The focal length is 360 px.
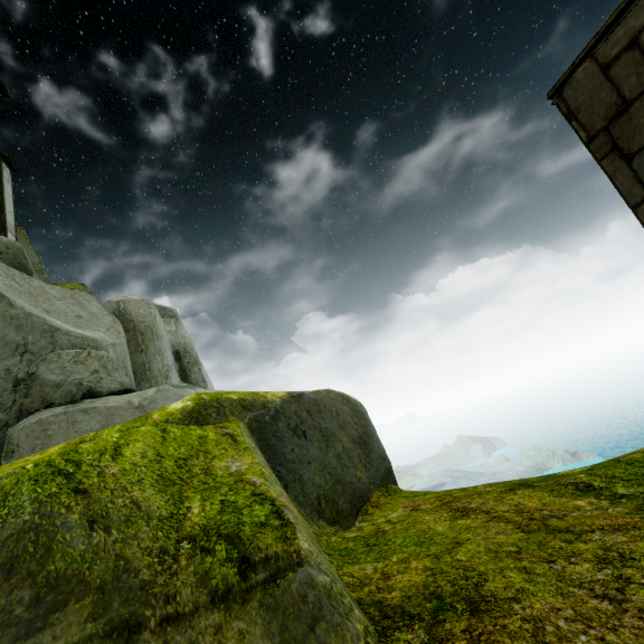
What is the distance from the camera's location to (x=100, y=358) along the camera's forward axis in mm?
7439

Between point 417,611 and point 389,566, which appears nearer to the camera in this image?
point 417,611

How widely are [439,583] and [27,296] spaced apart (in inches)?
417

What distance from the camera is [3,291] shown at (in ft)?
25.0

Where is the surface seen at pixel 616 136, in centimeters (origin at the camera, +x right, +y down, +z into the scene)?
(272, -171, 336)

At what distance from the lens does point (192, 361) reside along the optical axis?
1532 cm

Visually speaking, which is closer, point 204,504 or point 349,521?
point 204,504

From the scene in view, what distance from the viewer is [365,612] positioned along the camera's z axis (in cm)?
117

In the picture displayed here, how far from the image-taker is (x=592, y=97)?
11.4 ft

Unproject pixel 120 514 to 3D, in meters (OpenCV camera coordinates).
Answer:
(-0.66, 0.63, 1.16)

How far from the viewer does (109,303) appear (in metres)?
13.5

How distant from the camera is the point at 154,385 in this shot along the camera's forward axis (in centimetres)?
1196

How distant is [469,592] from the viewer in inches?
47.1

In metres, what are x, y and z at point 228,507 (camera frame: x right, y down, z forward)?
(-0.34, 0.67, 1.27)

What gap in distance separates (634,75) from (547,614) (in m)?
4.18

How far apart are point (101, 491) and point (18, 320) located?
8.18 meters

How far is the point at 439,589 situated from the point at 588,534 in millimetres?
738

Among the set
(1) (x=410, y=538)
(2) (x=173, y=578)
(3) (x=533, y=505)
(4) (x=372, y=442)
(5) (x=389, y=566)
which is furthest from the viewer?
(4) (x=372, y=442)

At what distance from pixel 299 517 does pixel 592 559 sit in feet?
3.50

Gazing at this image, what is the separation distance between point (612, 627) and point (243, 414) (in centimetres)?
206

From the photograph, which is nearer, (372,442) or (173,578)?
(173,578)

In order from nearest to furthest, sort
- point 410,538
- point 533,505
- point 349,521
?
1. point 410,538
2. point 533,505
3. point 349,521

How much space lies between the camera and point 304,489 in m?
2.48
